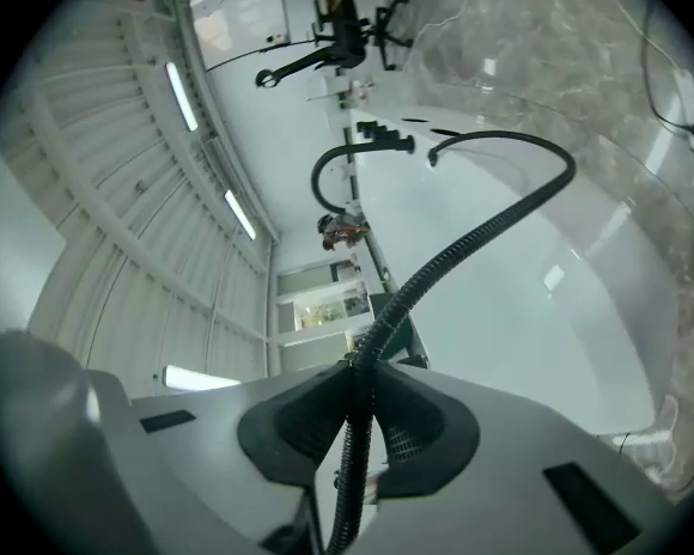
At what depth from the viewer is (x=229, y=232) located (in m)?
3.14

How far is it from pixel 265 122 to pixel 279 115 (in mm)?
327

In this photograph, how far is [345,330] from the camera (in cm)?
348.3

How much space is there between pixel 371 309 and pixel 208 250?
284.8cm

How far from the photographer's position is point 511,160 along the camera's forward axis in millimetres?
225

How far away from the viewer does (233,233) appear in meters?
3.13

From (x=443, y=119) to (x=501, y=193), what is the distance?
0.58m

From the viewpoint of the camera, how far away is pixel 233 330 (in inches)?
107.99

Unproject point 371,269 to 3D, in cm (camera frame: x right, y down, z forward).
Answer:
(56.3, -17.8, 409.9)

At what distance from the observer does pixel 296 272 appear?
4572 mm

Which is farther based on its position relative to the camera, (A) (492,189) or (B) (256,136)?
(B) (256,136)

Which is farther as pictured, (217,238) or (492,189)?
(217,238)

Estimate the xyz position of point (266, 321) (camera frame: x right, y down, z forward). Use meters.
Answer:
(-1.725, 0.926, 3.654)

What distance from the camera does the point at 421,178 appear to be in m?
0.43

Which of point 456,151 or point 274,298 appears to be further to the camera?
point 274,298

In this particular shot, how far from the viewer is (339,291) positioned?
13.594 feet

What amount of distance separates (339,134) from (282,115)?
1.26m
